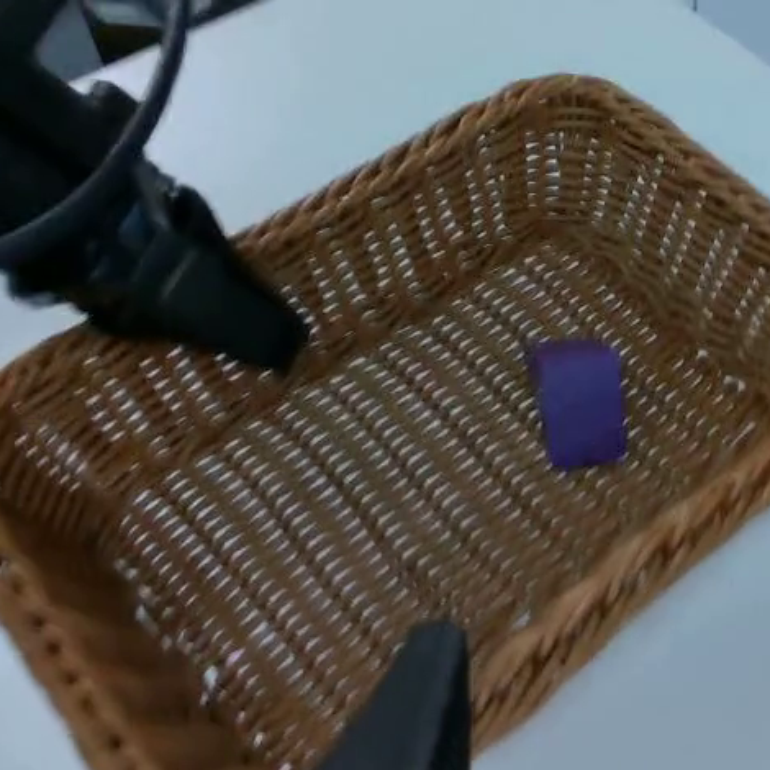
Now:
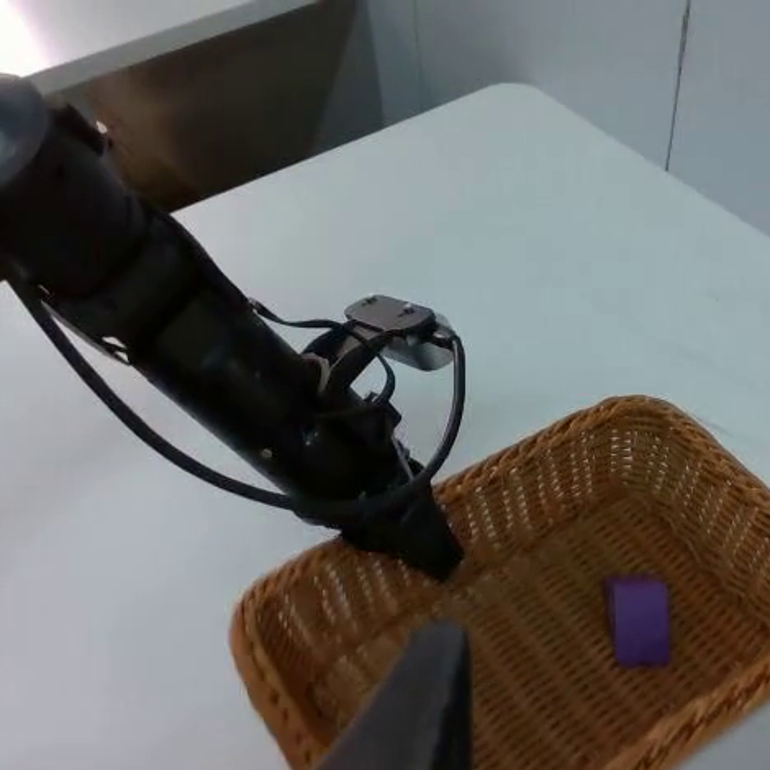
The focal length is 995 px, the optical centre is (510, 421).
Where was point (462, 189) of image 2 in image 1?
[467, 33]
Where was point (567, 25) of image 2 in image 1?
out of view
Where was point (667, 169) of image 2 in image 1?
[696, 12]
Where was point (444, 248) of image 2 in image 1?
[446, 104]
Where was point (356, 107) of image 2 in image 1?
out of view
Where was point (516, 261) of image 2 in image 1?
hidden
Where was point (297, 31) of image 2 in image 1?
out of view
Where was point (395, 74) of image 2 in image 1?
out of view
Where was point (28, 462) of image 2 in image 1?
out of view
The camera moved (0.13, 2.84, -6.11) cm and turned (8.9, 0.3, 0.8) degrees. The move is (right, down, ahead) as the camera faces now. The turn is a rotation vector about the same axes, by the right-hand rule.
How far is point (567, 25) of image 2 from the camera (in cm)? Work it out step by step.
In image 1: out of view, so can't triangulate
Depth by eye ≈ 94.5 cm
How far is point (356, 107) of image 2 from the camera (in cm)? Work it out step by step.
In image 1: out of view, so can't triangulate
Depth by eye ≈ 139.0 cm
